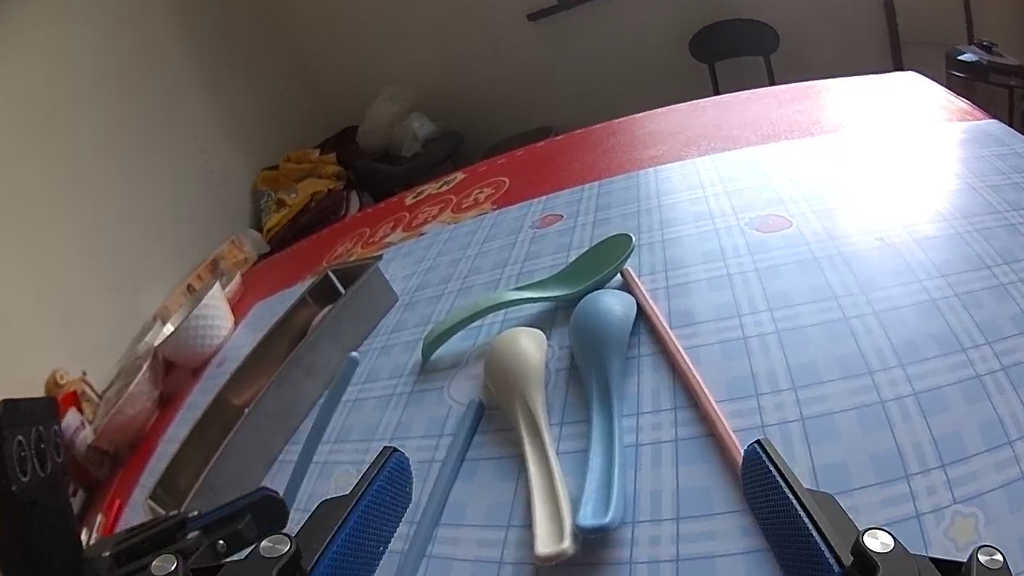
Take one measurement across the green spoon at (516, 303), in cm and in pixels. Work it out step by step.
Real size ≈ 13.9 cm
Edges: (421, 348), (634, 249)
Apparent size = √((634 - 421)² + (348 - 249)²) = 235 px
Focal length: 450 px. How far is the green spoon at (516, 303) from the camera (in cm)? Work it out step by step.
Depth = focal length × real size / apparent size = 450 × 13.9 / 235 = 26.6 cm
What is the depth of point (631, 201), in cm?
33.8
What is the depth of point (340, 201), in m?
0.897
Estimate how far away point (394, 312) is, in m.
0.343
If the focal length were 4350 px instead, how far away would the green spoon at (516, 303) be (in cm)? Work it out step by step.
Depth = focal length × real size / apparent size = 4350 × 13.9 / 235 = 257.3 cm
